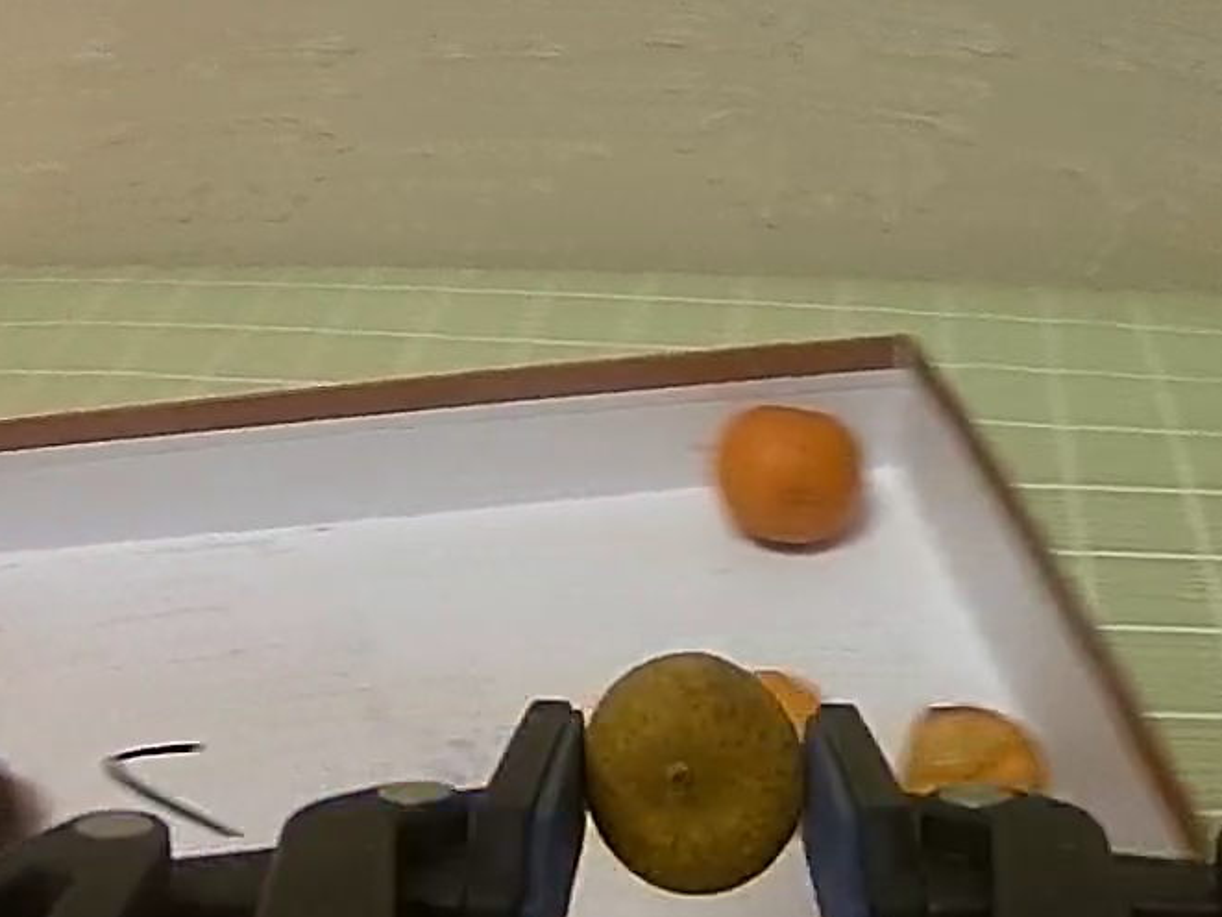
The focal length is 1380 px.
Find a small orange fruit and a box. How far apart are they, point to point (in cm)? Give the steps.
Small orange fruit: pixel (788, 468), depth ≈ 37.2 cm
Box: pixel (317, 586), depth ≈ 37.5 cm
Offset across the image ≈ 13.6 cm
Depth offset = 37.5 - 37.2 = 0.3 cm
Straight-line distance = sqrt(offset across the image^2 + depth offset^2) = sqrt(13.6^2 + 0.3^2) = 13.6 cm
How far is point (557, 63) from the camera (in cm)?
54.2
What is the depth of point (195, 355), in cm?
49.6
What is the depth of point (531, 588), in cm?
37.3
